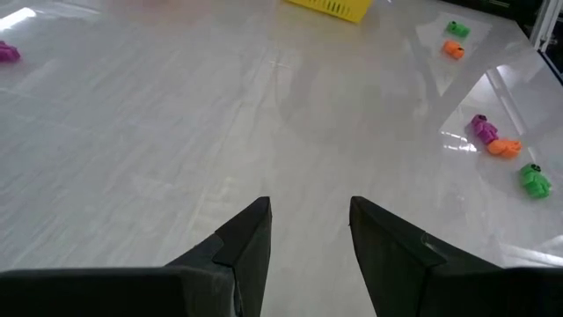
What is the depth gap between the gripper fingertips and the tiny purple trinket located at [486, 130], along the approach direction only, in cm? Roughly is fine. Reply in plain English.
=> 18 cm ahead.
Is the tiny purple trinket located at [486, 130] left or right of the gripper, and by how much, in cm? Roughly is fine. Reply in plain English.
=> Close to 19 cm right.
